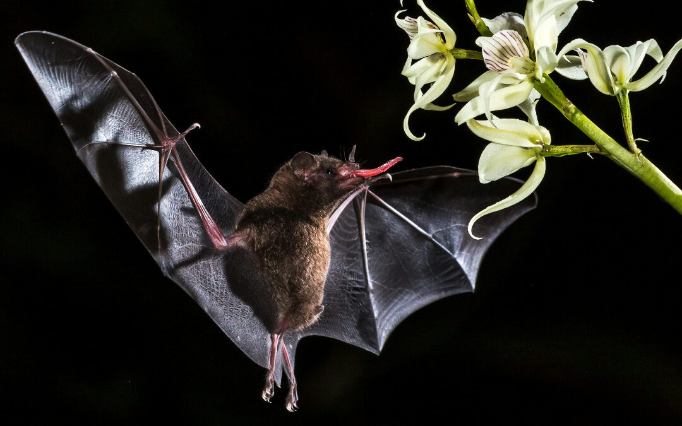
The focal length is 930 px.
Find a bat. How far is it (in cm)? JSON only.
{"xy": [261, 236], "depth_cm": 32.1}
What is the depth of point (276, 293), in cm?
32.4
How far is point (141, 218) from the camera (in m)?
0.322
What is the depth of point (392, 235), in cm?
37.7
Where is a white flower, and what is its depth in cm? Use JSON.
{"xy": [509, 156], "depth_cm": 27.0}
